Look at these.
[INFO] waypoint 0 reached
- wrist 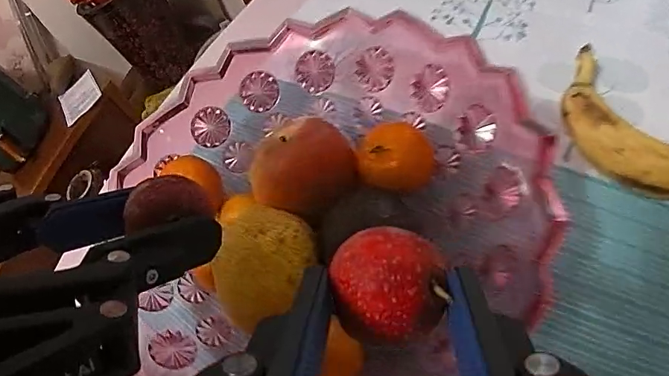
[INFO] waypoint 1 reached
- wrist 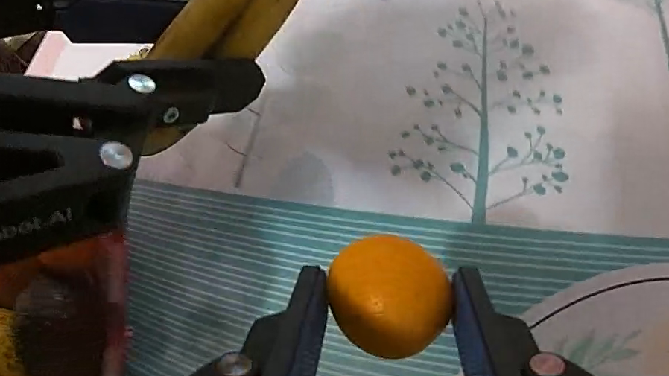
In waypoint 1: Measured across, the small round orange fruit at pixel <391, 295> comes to 34 mm.
